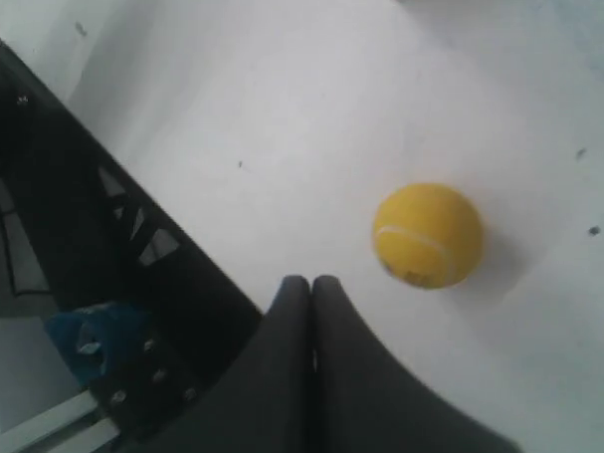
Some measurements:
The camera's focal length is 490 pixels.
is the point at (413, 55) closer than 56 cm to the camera Yep
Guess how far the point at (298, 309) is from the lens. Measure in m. 0.104 m
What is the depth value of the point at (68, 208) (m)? 0.446 m
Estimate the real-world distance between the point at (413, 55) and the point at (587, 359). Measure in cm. 19.4 cm
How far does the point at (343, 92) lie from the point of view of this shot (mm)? 318 mm
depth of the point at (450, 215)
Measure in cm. 24.4 cm
